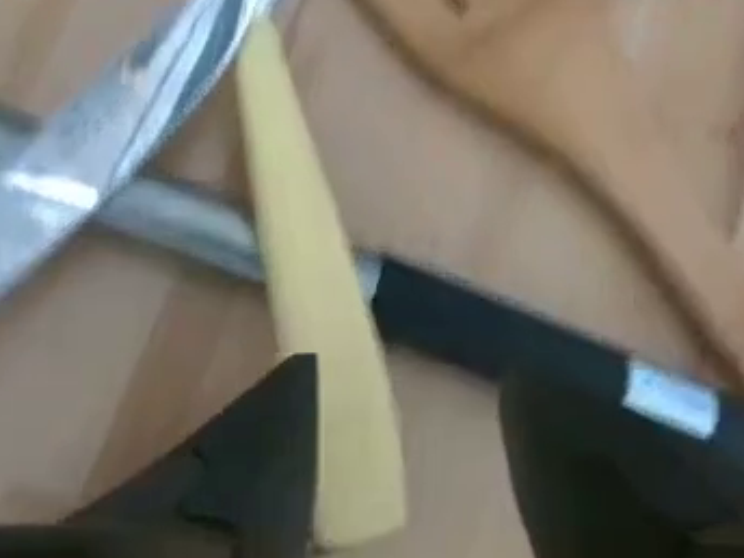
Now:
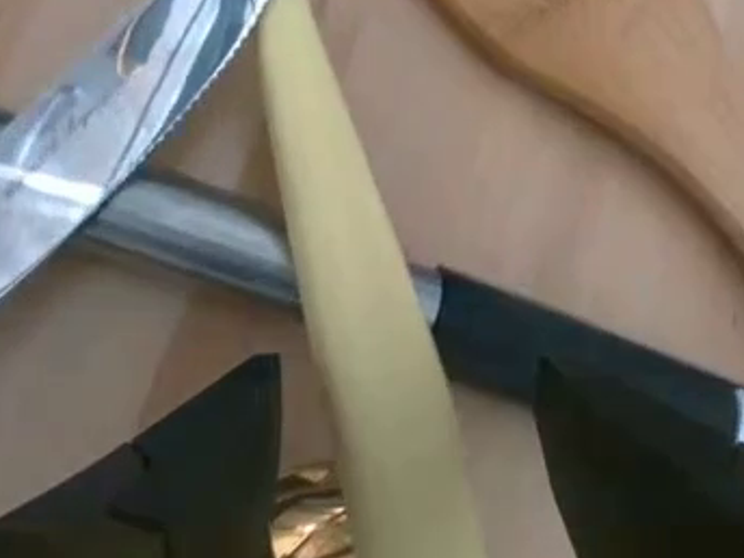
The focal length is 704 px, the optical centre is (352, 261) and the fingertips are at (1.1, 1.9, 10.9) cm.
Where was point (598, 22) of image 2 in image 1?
[523, 56]
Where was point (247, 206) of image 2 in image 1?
[226, 199]
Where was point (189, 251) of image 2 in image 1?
[177, 236]
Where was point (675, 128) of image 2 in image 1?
[590, 146]
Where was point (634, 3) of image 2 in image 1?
[555, 40]
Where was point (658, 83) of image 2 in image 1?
[574, 107]
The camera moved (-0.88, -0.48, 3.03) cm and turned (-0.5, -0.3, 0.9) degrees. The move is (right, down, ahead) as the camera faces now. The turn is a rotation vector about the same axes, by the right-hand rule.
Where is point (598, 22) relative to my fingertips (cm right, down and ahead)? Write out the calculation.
In image 1: (523, 56)
Lens distortion: small
With the camera's turn undone = (523, 56) rotated by (0.5, 0.3, -0.9) degrees = (524, 46)
Disparity in x = 524 - 598 = -74 px
Pixels from centre = 524 - 352 = 172 px
Depth = (focal length · move right - pixels from centre · move ahead) / disparity = (704 · (-0.88) - 172 · 3.03) / (-74) = (-619.52 - 521.16) / (-74) = -1140.68 / (-74) = 15.4 cm
Right of the camera = (x - centre x) · depth / focal length = (598 - 352) · 15.4 / 704 = 5.4 cm
Down from the camera = (y - centre y) · depth / focal length = (22 - 261) · 15.4 / 704 = -5.2 cm
Offset = (right, down, depth) - fingertips = (5.4, -5.2, 15.4) - (1.1, 1.9, 10.9) = (4.3, -7.1, 4.5) cm
Between the fingers? no
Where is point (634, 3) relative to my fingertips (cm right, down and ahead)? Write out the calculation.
In image 1: (555, 40)
Lens distortion: small
With the camera's turn undone = (555, 40) rotated by (0.5, 0.3, -0.9) degrees = (556, 30)
Disparity in x = 556 - 634 = -78 px
Pixels from centre = 556 - 352 = 204 px
Depth = (focal length · move right - pixels from centre · move ahead) / disparity = (704 · (-0.88) - 204 · 3.03) / (-78) = (-619.52 - 618.12) / (-78) = -1237.64 / (-78) = 15.9 cm
Right of the camera = (x - centre x) · depth / focal length = (634 - 352) · 15.9 / 704 = 6.4 cm
Down from the camera = (y - centre y) · depth / focal length = (3 - 261) · 15.9 / 704 = -5.8 cm
Offset = (right, down, depth) - fingertips = (6.4, -5.8, 15.9) - (1.1, 1.9, 10.9) = (5.3, -7.7, 5.0) cm
Between the fingers? no
